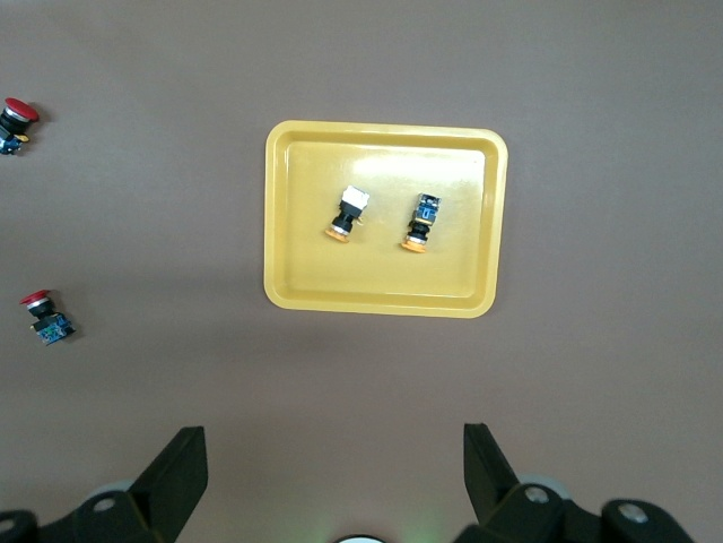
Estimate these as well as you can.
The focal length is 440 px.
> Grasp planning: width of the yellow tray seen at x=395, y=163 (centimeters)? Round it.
33 cm
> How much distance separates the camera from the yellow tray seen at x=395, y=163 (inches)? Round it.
25 in
